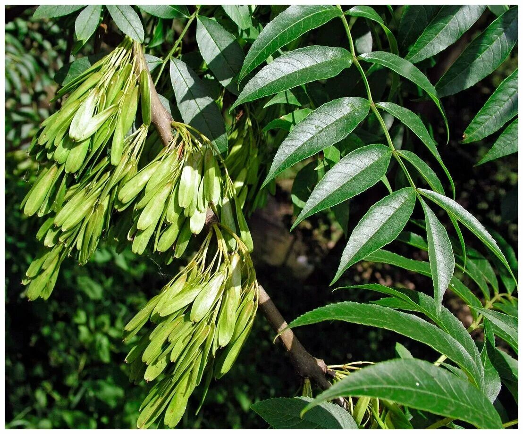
Which of these is closer to the viewer: the point at 174,239 or the green leaflet at 419,390?
Answer: green leaflet at 419,390
Could you work out the distance between the ash tree branch at 266,303 and the green leaflet at 419,390? (Unit: meters) Leave out the unit.
Answer: 0.139
From the camera, how far is the ash tree branch at 266,303? (Unit: meters) Leave out the unit.
Answer: 0.459
Camera distance of the point at 91,225? (Unit: meters) Leave out the unit.
Answer: 0.449
